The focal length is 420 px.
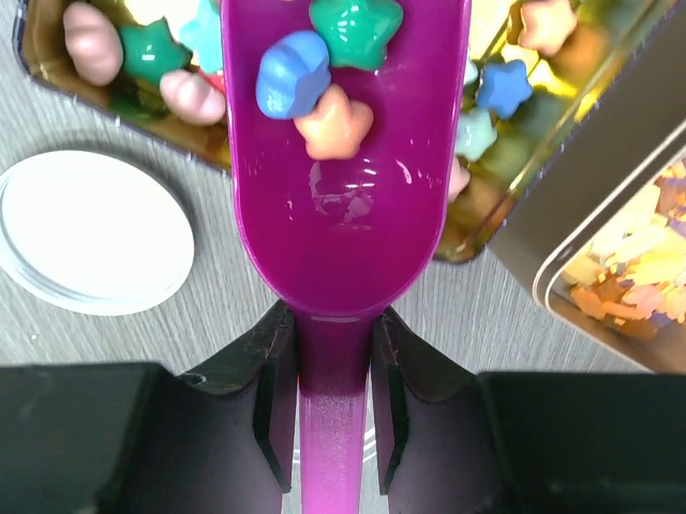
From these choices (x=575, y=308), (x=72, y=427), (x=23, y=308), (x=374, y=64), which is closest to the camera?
(x=72, y=427)

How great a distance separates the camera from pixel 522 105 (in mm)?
186

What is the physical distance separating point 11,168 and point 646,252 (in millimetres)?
331

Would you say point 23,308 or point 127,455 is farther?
point 23,308

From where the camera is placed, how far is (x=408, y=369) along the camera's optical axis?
0.082 metres

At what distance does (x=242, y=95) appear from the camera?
0.104 metres

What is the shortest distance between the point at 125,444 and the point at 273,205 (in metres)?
0.088

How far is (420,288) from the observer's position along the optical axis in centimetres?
25.4

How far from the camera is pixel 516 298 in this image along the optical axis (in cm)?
27.4

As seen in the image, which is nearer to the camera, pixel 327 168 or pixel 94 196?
pixel 327 168

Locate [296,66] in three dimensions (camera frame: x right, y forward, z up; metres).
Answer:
(-0.011, 0.098, 0.045)

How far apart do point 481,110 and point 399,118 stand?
0.088 meters

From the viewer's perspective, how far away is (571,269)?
252mm

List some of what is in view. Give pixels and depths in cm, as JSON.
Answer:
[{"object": "magenta plastic scoop", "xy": [338, 225], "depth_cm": 12.1}]

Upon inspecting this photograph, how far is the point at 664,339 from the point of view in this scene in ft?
0.961

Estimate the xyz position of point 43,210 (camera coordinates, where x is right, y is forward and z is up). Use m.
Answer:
(-0.135, 0.186, 0.021)

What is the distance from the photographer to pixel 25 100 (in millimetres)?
164
